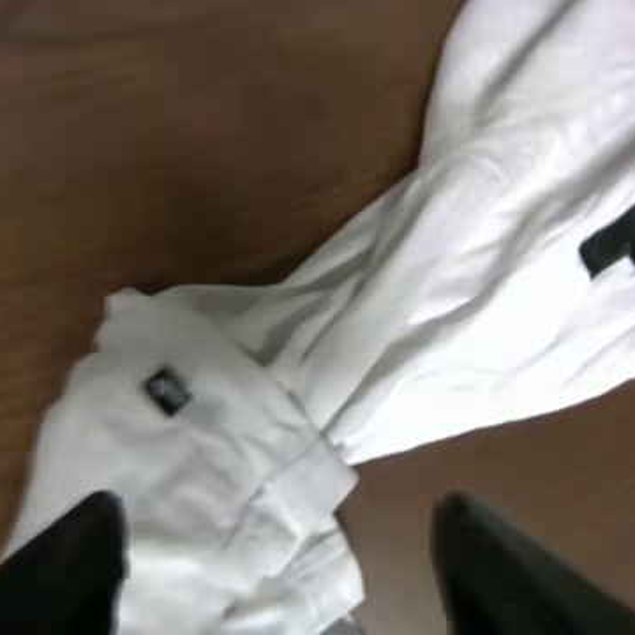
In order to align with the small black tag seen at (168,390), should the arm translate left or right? left
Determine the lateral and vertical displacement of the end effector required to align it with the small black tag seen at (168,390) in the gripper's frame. left 0.041 m; down 0.046 m
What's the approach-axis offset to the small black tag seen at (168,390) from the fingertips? 0.109 m
